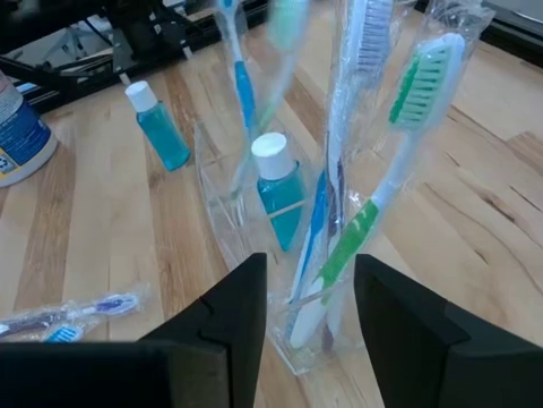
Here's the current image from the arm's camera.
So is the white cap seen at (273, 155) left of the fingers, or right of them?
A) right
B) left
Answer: B
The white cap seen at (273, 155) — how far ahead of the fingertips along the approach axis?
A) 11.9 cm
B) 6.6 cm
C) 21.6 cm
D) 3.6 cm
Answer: A
